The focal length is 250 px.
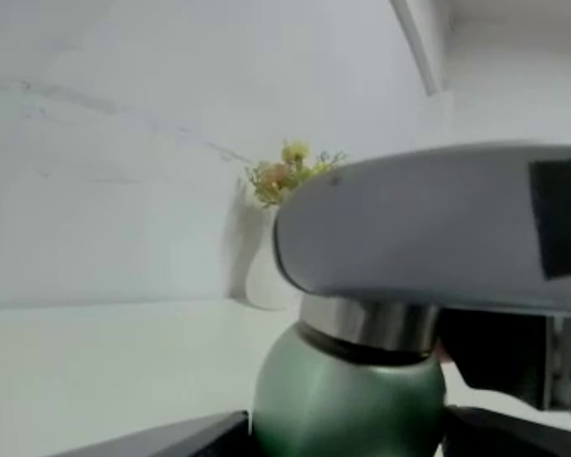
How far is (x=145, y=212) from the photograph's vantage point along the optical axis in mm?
407

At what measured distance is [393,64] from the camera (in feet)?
3.481

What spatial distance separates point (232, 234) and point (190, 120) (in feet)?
0.749

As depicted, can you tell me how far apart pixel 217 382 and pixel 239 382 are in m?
0.020

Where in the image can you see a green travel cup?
(346, 451)

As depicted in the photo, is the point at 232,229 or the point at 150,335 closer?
the point at 150,335

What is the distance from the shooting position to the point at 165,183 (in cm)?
43.0

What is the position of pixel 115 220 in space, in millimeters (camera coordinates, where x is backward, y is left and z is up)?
(-372, 260, 22)

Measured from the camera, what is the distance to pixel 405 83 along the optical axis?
1.200 m

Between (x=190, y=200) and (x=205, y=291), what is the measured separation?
175 millimetres

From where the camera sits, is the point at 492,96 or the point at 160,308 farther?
the point at 492,96

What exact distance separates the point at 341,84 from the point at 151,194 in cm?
65.6

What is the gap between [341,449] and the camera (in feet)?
0.214

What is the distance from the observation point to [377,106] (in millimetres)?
971

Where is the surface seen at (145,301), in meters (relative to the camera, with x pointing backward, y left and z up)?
(-0.406, 0.243, -0.113)

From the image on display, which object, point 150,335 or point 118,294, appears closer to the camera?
point 150,335

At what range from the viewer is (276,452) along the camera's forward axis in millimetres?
76

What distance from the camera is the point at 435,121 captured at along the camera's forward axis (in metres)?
1.533
